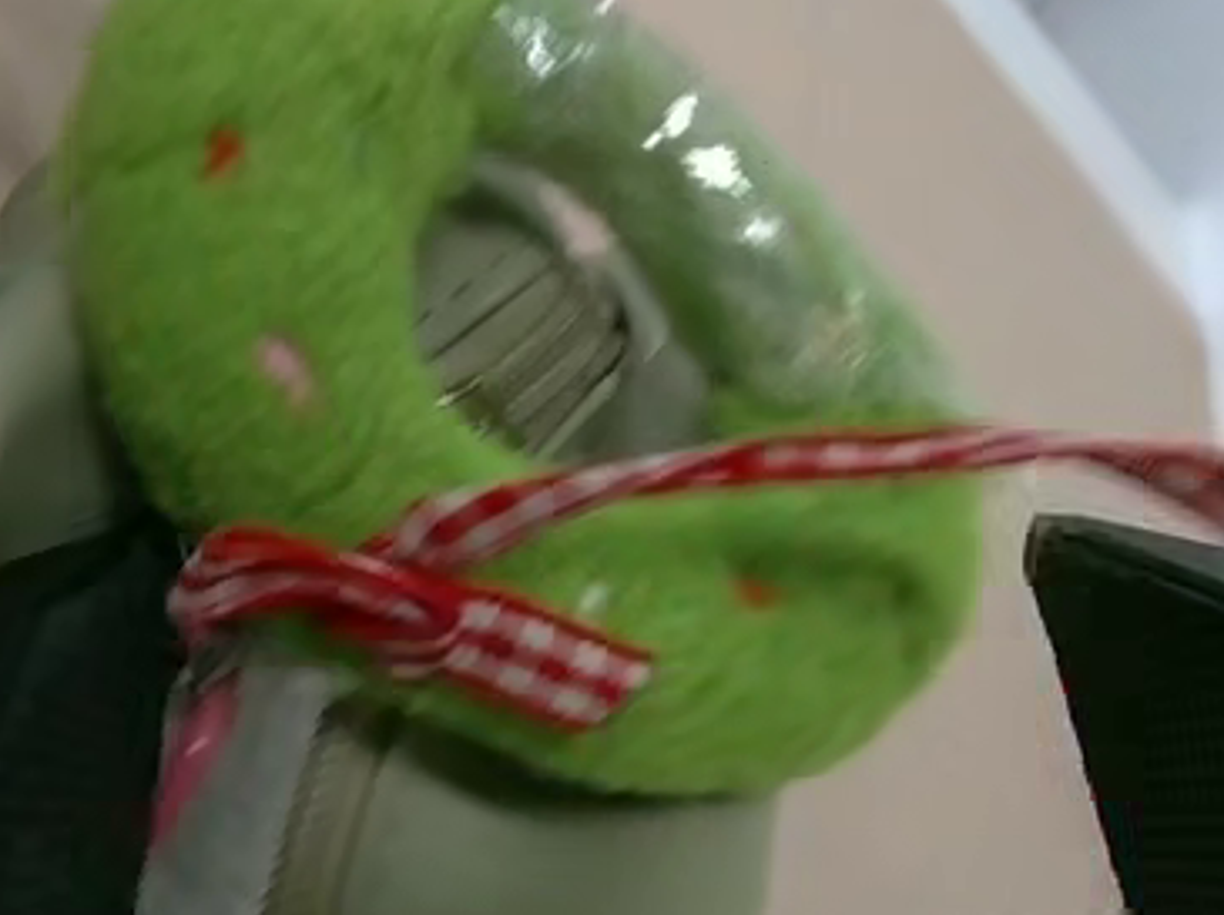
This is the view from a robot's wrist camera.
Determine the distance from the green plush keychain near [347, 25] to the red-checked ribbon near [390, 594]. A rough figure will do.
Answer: 0.04m
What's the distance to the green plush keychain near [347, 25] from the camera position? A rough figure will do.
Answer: 0.10m
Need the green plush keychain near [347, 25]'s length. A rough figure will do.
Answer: 0.08m
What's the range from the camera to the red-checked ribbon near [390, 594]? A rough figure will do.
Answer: 0.09m
